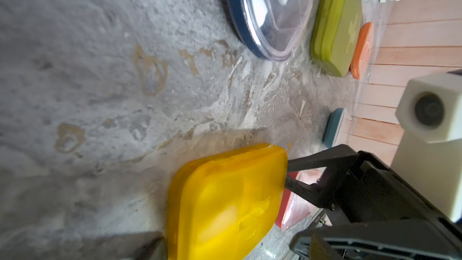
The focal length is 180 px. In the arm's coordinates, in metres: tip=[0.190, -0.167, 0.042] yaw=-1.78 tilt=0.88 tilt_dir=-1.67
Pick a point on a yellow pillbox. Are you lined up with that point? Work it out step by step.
Yellow pillbox: pixel (227, 213)
Where the gripper would land if lowered straight down: (224, 233)
Error right in the image: about 0.003 m
Error up in the image: about 0.012 m
Image right, in the arm's axes = (cos(yaw), sin(yaw)) = (cos(-1.78), sin(-1.78)) = (-0.208, -0.978)
Image up, in the arm's axes = (-sin(yaw), cos(yaw)) = (0.978, -0.208)
Move = error right * image right + error up * image up = 0.003 * (-0.208, -0.978) + 0.012 * (0.978, -0.208) = (0.011, -0.005) m
Target = tip + move = (0.190, -0.167) + (0.011, -0.005) = (0.201, -0.172) m
Distance to move = sqrt(0.011^2 + (-0.005)^2) = 0.012 m
Lined up (within 0.02 m)? 0.012 < 0.02, so yes
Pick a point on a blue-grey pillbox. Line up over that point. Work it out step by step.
Blue-grey pillbox: pixel (335, 126)
Where the gripper would land if lowered straight down: (224, 233)
Error right in the image: about 0.262 m
Error up in the image: about -0.008 m (measured in the arm's xy plane; from this camera angle, the point appears above the landing spot)
Image right, in the arm's axes = (cos(yaw), sin(yaw)) = (cos(-1.78), sin(-1.78)) = (-0.208, -0.978)
Image up, in the arm's axes = (-sin(yaw), cos(yaw)) = (0.978, -0.208)
Move = error right * image right + error up * image up = 0.262 * (-0.208, -0.978) + (-0.008) * (0.978, -0.208) = (-0.062, -0.255) m
Target = tip + move = (0.190, -0.167) + (-0.062, -0.255) = (0.128, -0.422) m
Distance to move = sqrt((-0.062)^2 + (-0.255)^2) = 0.262 m
Lined up already (within 0.02 m)? 0.262 >= 0.02, so no
